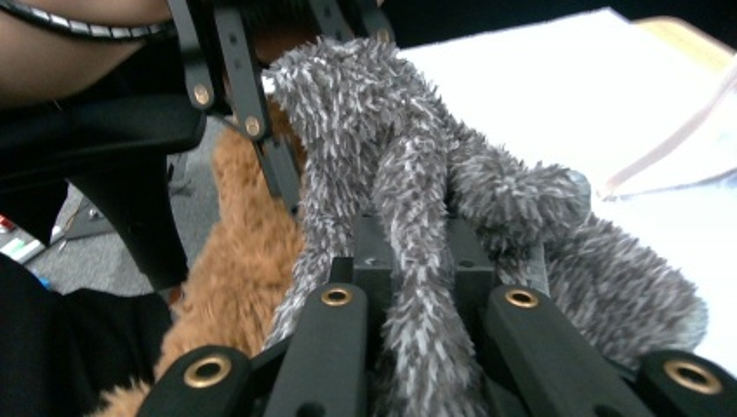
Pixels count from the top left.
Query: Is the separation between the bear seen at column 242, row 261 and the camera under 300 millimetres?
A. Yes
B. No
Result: A
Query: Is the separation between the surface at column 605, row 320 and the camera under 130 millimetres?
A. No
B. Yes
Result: B
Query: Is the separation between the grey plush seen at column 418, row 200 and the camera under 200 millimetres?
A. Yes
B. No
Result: A
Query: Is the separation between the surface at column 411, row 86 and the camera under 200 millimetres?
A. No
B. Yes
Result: B
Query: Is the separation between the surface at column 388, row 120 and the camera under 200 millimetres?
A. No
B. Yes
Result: B
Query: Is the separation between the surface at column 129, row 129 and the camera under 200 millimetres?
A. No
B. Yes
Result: A
